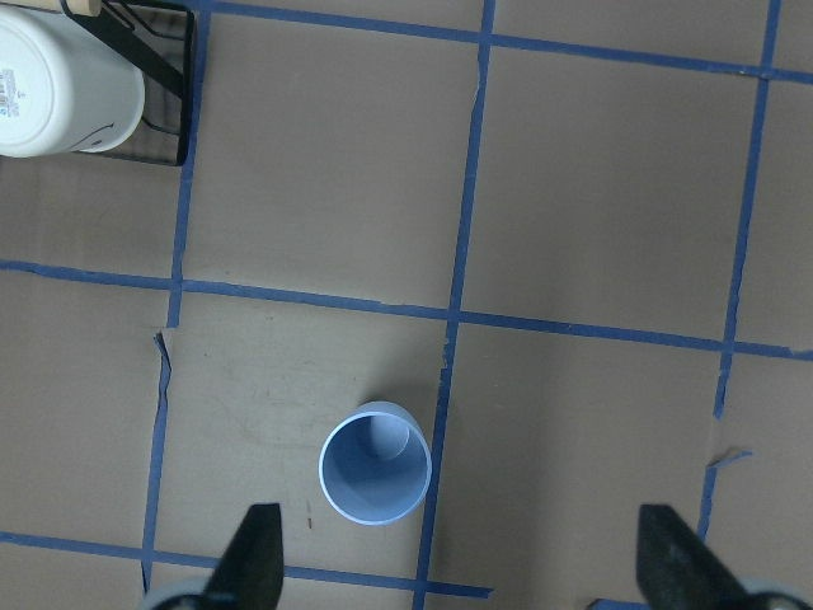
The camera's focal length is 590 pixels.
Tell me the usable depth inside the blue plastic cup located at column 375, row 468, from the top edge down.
4.0 in
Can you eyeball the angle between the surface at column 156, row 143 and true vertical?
83 deg
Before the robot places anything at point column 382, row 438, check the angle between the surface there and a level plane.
4 deg
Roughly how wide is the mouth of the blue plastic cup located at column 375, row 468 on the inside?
2.9 in
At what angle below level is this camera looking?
89 deg
